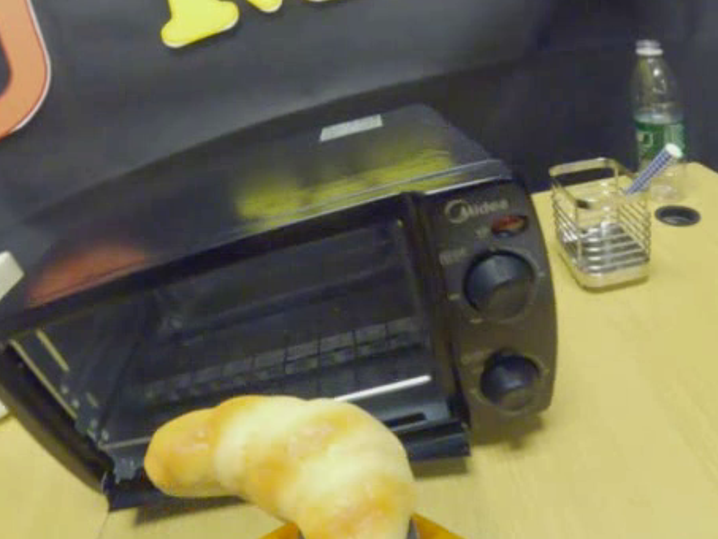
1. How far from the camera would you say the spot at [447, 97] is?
69.4 cm
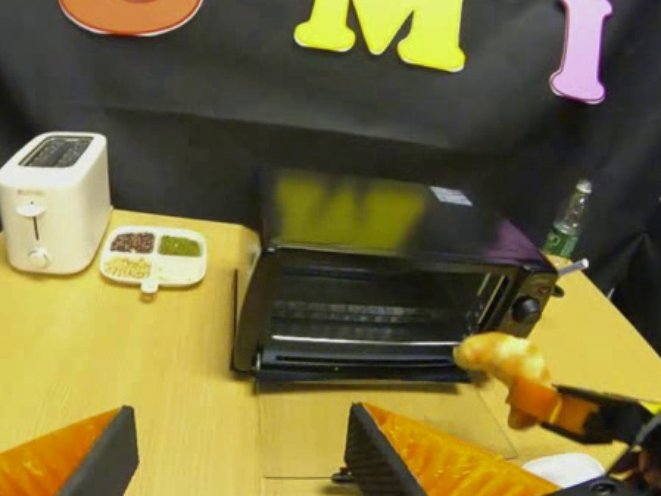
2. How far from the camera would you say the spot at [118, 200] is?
78.9 cm
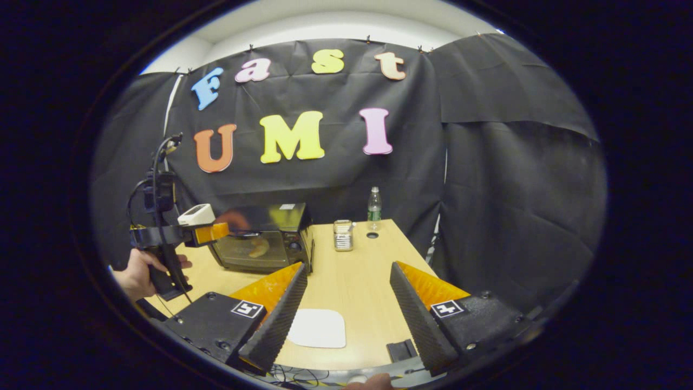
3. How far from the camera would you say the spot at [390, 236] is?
73.3 cm
